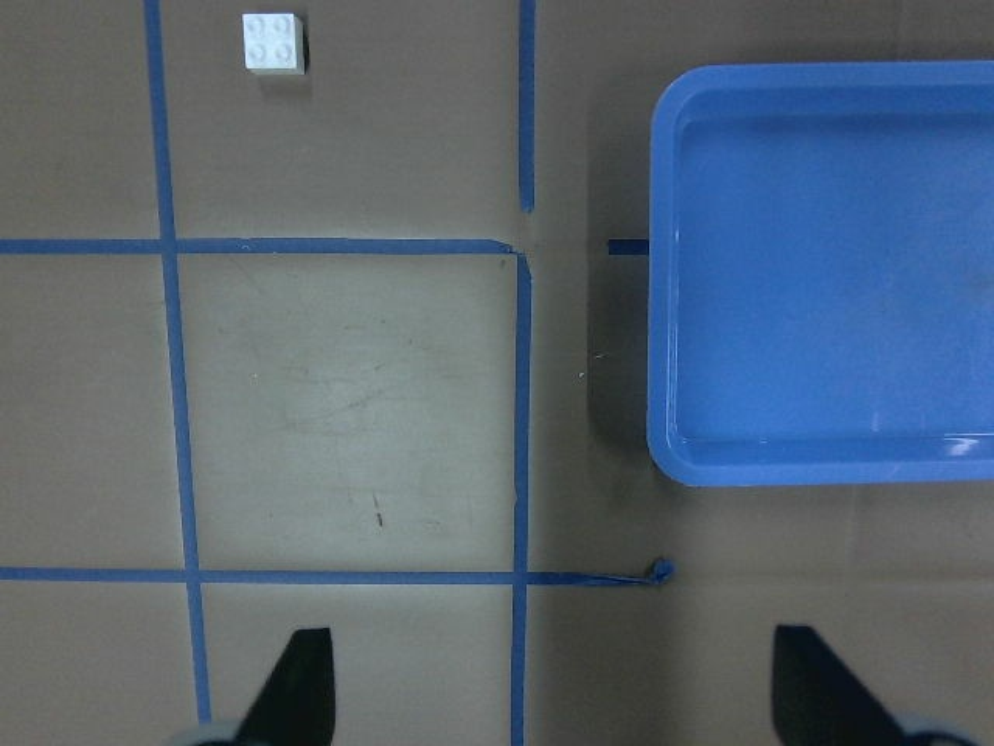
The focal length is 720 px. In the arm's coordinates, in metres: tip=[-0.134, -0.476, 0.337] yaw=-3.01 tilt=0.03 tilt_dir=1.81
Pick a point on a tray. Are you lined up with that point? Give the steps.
Tray: at (823, 278)
Spot straight below the gripper: (521, 388)
Offset right in the image: about 0.206 m
Offset up in the image: about 0.072 m
Image right, in the arm's axes = (cos(yaw), sin(yaw)) = (cos(-3.01), sin(-3.01)) = (-0.991, -0.131)
Image up, in the arm's axes = (-sin(yaw), cos(yaw)) = (0.131, -0.991)
Move = offset right * image right + offset up * image up = 0.206 * (-0.991, -0.131) + 0.072 * (0.131, -0.991) = (-0.195, -0.098) m
Goal = tip + move = (-0.134, -0.476) + (-0.195, -0.098) = (-0.329, -0.574) m
Length of the move = sqrt((-0.195)^2 + (-0.098)^2) = 0.218 m
Lined up (within 0.02 m)? 0.218 >= 0.02, so no
